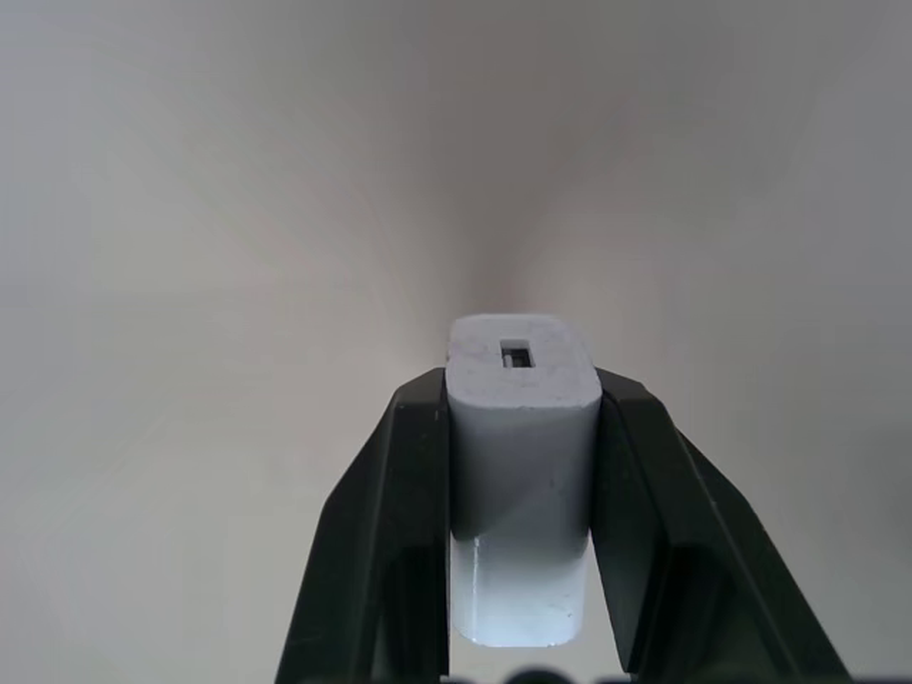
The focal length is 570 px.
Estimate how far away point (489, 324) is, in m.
0.097
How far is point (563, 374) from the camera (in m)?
0.082
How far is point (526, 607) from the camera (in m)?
0.091
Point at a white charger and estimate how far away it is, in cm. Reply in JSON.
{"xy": [523, 391], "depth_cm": 7.9}
